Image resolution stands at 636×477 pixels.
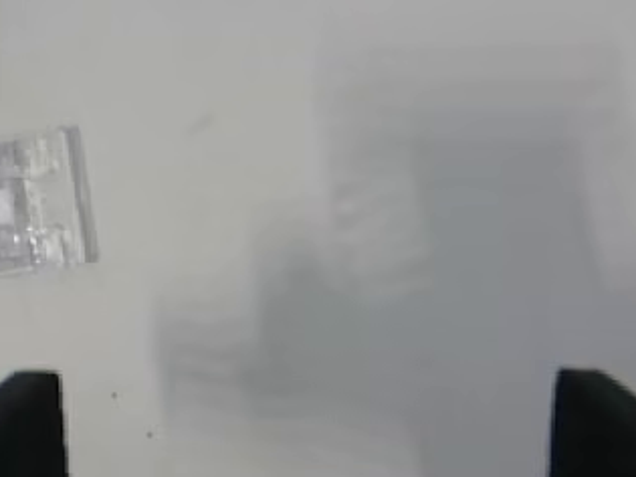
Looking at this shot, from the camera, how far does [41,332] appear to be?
0.882 ft

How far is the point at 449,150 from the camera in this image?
11.03 inches

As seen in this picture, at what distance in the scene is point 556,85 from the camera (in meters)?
0.283

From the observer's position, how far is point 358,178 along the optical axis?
0.911ft

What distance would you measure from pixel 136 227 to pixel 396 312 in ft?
0.251

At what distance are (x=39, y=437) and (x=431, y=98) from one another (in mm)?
193

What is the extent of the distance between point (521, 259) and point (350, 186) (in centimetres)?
5.3

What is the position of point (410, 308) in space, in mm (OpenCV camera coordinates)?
(26, 20, 279)

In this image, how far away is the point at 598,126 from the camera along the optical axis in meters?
0.284

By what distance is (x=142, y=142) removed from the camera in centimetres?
27.2

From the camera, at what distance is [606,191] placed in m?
0.284

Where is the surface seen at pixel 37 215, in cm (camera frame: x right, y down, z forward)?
(-7.7, -0.6, 26.9)

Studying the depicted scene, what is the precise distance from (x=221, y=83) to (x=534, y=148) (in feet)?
0.298

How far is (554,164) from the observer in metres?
0.283

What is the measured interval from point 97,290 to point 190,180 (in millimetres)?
39

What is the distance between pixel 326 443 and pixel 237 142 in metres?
0.088

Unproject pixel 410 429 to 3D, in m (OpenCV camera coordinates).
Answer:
(0.026, 0.054, 0.278)

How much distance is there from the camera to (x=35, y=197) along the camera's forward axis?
27.0cm
